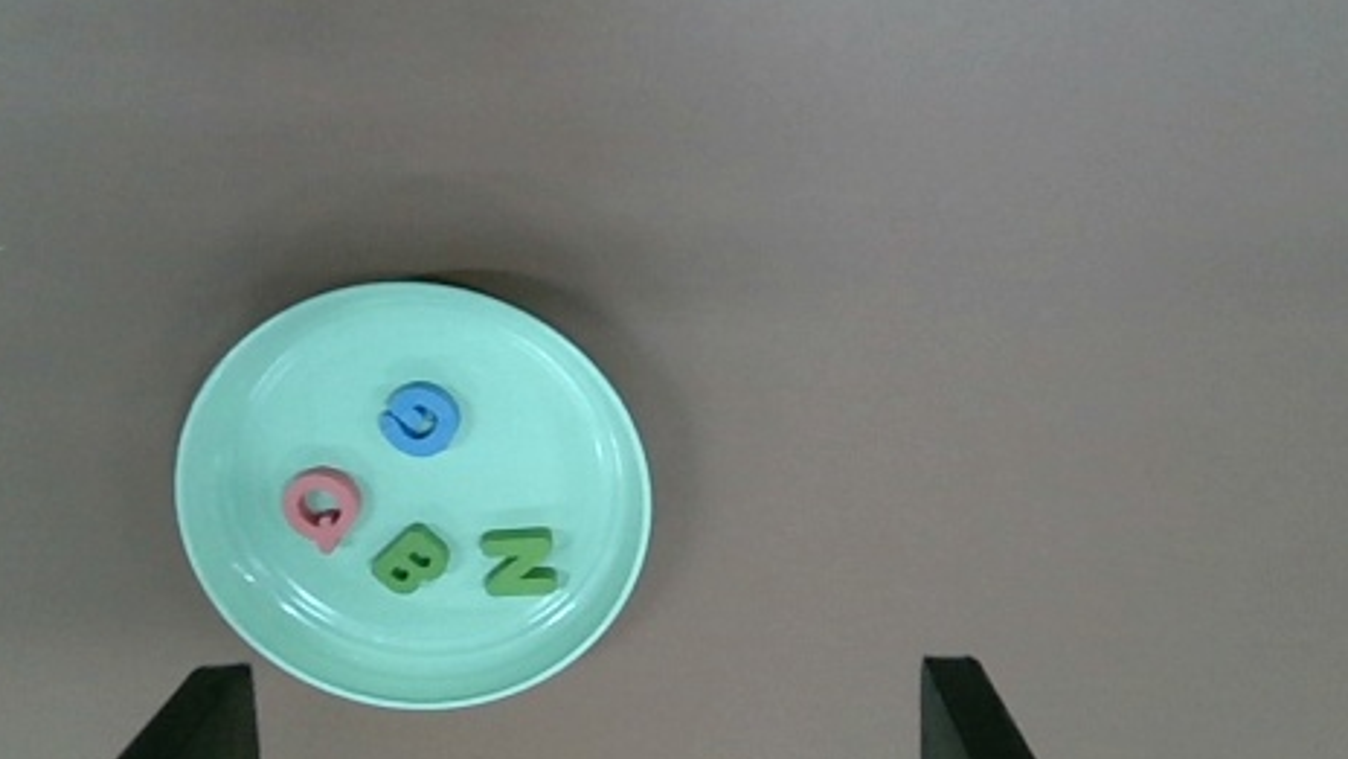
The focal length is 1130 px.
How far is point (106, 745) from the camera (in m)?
0.528
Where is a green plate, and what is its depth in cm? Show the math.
Location: (492, 553)
Opposite edges: (178, 495), (649, 495)
Span in the image = 649 - 178 = 471 px
Physical span ≈ 19.6 cm
Distance = focal length * physical span / span in the image = 1130 * 19.6 / 471 = 47.0 cm
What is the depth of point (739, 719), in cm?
53.2
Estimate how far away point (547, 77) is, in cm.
44.8
